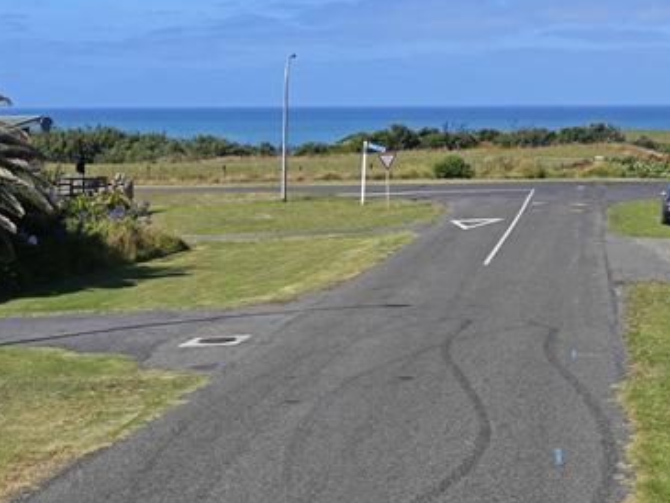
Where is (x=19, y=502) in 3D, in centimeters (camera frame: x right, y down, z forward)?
(-295, 235, 1223)

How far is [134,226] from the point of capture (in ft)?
127

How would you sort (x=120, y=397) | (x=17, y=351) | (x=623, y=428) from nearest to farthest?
(x=623, y=428), (x=120, y=397), (x=17, y=351)

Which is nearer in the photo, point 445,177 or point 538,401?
point 538,401

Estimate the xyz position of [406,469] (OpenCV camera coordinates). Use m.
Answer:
(0.73, 2.22, 12.97)

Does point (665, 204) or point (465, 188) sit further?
point (465, 188)

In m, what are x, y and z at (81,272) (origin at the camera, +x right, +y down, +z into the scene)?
(-6.94, 0.58, 35.58)

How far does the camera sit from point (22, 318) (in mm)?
27237

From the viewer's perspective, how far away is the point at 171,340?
22682 millimetres

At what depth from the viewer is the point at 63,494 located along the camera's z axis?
40.8 feet

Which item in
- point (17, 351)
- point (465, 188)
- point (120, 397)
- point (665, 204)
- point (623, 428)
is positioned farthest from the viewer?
point (465, 188)

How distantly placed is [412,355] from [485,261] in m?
13.9

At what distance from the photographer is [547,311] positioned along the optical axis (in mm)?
24601

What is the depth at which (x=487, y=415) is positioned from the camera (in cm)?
1542

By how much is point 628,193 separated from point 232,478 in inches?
1912

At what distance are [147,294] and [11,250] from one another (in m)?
3.81

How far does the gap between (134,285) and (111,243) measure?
501 centimetres

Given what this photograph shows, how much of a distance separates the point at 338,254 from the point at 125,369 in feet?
57.8

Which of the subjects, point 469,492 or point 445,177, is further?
point 445,177

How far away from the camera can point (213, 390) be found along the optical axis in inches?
696

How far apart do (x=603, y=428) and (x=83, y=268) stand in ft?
76.6

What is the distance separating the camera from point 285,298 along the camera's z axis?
91.1 feet

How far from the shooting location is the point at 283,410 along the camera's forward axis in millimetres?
16093
